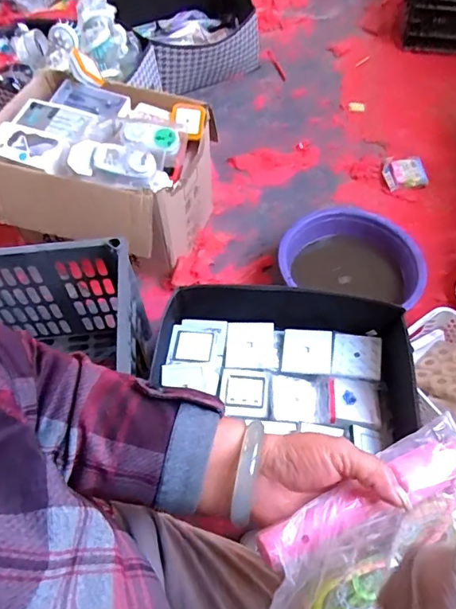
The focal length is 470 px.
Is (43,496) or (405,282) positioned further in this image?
(405,282)

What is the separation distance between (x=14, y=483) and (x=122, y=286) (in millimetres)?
582

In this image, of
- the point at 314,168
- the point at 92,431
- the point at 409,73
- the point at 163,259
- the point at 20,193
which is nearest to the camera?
the point at 92,431

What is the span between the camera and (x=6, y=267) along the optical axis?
0.76 m

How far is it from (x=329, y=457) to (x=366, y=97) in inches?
55.44

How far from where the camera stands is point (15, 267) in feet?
2.54

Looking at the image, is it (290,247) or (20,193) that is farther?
(290,247)

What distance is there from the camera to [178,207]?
3.096 ft

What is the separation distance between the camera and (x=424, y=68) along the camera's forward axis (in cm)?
153.4

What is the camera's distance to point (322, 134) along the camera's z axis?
135.1cm

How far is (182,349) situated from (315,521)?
569 mm

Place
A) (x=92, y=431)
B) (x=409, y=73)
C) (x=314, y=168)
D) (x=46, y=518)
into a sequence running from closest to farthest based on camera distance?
(x=46, y=518), (x=92, y=431), (x=314, y=168), (x=409, y=73)

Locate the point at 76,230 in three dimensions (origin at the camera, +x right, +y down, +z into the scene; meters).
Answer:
(-0.291, -0.141, 0.930)

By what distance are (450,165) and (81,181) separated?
984mm

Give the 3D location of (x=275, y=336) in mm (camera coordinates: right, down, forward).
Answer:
(90, 61, 874)

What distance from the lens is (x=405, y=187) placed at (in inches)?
48.25

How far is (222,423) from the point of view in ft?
1.12

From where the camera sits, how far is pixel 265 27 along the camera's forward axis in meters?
1.71

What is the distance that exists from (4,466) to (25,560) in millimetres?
41

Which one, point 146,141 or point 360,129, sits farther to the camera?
point 360,129

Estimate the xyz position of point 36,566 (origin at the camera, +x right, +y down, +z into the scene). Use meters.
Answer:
(-0.075, 0.103, 0.182)

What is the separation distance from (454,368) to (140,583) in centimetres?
77.3

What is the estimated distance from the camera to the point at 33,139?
35.69 inches
